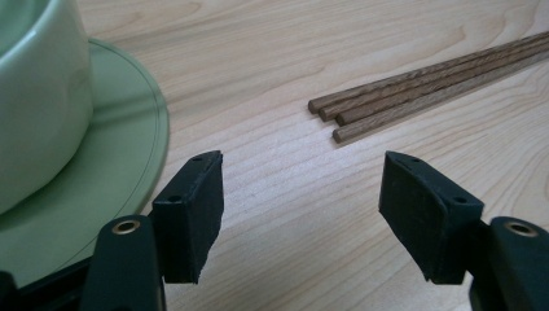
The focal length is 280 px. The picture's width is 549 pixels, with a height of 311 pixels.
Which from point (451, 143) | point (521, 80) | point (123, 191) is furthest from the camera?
point (521, 80)

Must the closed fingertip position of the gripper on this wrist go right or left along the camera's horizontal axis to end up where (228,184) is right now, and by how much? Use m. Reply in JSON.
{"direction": "left", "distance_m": 0.031}

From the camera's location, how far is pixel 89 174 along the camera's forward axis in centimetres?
12.2

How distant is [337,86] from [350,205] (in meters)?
0.08

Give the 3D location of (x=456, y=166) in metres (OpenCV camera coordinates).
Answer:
(0.098, 0.006, 0.151)

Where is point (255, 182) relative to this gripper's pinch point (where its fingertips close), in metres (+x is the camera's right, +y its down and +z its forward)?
(-0.019, 0.005, 0.021)

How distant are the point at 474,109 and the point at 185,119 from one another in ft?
0.57

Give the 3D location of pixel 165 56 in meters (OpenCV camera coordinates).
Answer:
(-0.068, -0.061, 0.172)

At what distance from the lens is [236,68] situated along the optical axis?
17.3 cm

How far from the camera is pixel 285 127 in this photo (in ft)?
0.50

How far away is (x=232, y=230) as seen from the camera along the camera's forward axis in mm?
121

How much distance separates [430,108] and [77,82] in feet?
0.59

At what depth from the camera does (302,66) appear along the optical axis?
18.0 cm

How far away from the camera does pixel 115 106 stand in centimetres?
14.3

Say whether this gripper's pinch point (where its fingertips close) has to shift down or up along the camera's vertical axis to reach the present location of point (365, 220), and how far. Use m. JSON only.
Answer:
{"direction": "down", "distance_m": 0.022}

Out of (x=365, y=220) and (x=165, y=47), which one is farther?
(x=165, y=47)

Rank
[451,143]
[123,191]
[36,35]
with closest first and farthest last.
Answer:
[36,35]
[123,191]
[451,143]

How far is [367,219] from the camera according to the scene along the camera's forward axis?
0.13 meters

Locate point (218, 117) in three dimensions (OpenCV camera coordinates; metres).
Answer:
(-0.031, -0.021, 0.152)

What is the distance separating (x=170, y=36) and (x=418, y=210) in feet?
0.58

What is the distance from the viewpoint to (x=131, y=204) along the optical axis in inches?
4.63

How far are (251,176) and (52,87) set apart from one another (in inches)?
3.23

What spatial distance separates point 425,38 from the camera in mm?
210

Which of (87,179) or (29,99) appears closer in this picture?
(29,99)

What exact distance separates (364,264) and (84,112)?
0.13 meters

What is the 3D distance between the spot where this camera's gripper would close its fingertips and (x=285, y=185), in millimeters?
23

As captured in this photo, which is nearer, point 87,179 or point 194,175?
point 194,175
